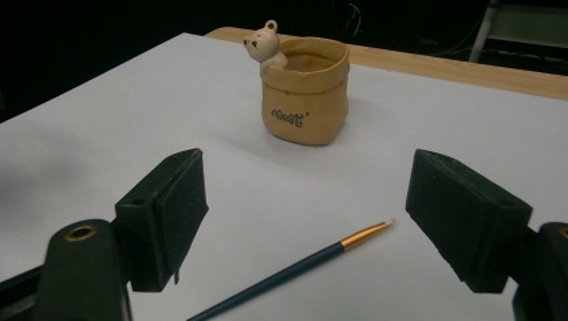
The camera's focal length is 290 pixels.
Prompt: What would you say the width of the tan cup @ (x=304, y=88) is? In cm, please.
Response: 7.2 centimetres.

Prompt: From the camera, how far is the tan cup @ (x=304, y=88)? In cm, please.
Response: 23.2 centimetres.

